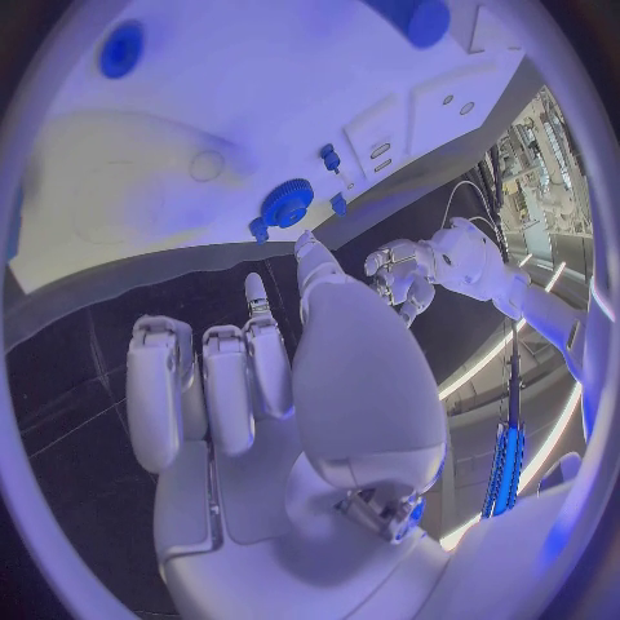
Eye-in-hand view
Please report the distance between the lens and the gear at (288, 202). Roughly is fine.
17 centimeters
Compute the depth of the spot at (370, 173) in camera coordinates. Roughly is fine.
20 centimeters
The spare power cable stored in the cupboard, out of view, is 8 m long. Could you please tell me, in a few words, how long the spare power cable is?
8 m long
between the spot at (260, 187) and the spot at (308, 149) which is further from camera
the spot at (260, 187)
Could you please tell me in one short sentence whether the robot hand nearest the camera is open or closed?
The hand looks partly open, with nothing held in its fingers.
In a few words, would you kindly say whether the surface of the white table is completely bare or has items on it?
It has items on it.
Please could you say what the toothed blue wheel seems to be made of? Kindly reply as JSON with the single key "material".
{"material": "plastic"}
